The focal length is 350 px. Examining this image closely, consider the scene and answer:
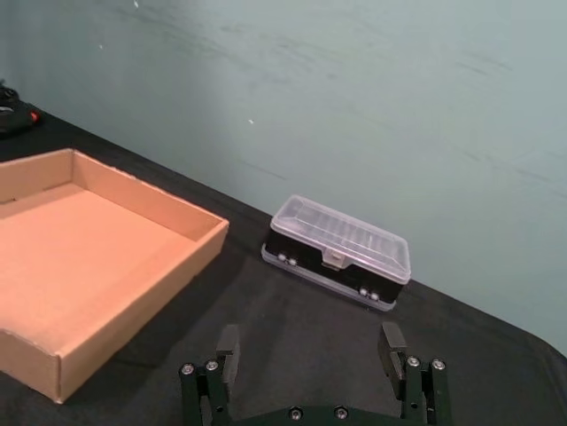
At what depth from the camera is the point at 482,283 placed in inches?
26.81

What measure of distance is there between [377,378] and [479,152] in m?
0.477

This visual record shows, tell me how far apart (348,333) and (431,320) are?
0.119 metres

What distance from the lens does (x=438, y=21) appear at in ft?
1.840

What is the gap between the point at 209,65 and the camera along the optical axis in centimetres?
72.1

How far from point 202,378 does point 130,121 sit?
83.4cm

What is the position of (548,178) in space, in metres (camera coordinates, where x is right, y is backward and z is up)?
(0.447, -0.581, 0.059)

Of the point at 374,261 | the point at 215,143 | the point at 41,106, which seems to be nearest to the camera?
the point at 374,261

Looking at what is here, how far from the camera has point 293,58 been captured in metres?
0.660

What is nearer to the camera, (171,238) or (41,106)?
(171,238)

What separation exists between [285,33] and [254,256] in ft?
1.530

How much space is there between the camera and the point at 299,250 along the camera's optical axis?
1.205 ft

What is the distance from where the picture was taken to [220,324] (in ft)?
0.946

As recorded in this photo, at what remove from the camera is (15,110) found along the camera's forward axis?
1.508 feet

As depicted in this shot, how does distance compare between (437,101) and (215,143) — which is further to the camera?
(215,143)

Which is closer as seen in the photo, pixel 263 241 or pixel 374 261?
pixel 374 261

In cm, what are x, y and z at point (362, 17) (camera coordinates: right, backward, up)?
(13.8, -59.6, 33.8)

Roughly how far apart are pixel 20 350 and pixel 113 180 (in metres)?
0.226

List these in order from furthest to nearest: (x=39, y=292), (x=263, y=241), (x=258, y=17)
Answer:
(x=258, y=17)
(x=263, y=241)
(x=39, y=292)

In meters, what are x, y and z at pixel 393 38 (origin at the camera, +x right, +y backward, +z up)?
(0.190, -0.591, 0.299)

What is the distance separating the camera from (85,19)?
2.579ft

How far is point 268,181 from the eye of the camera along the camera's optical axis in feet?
2.516

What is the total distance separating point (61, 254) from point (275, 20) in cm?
55.7
